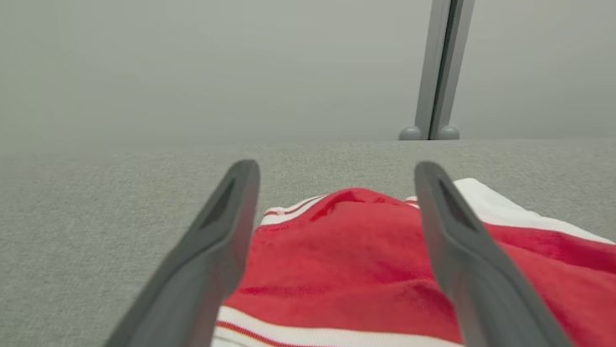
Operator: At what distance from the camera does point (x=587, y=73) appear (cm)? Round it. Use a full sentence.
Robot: The distance from the camera to point (x=587, y=73) is 66 centimetres.
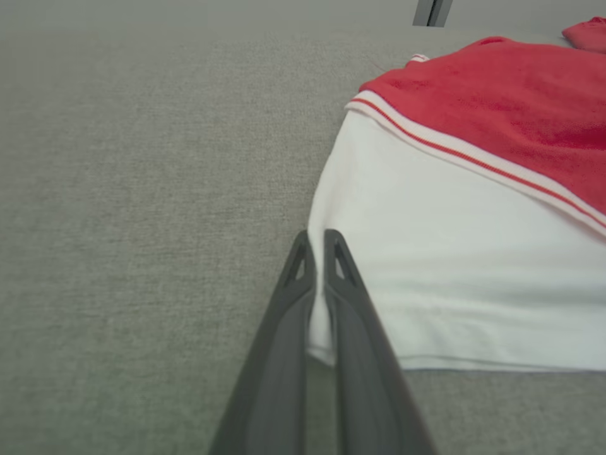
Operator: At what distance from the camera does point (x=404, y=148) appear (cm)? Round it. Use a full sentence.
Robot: The distance from the camera to point (x=404, y=148) is 15 centimetres.
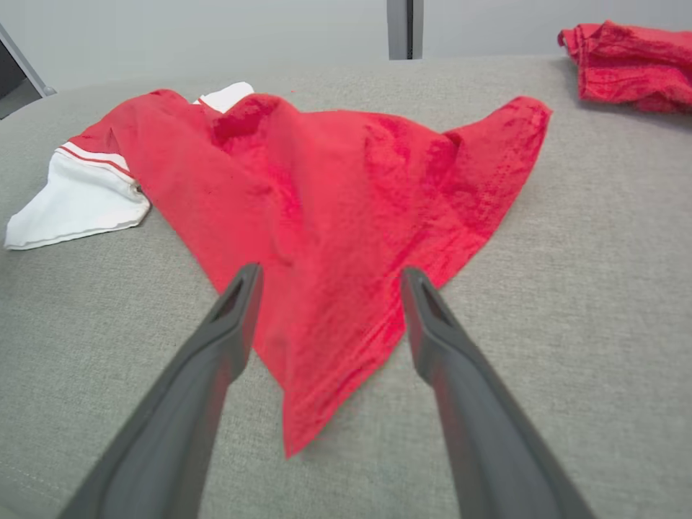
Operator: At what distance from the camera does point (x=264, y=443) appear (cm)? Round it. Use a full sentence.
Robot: The distance from the camera to point (x=264, y=443) is 17 centimetres.
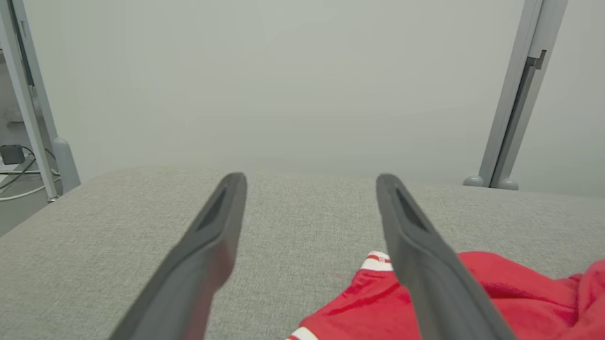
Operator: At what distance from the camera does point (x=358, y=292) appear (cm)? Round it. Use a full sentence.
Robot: The distance from the camera to point (x=358, y=292) is 24 centimetres.
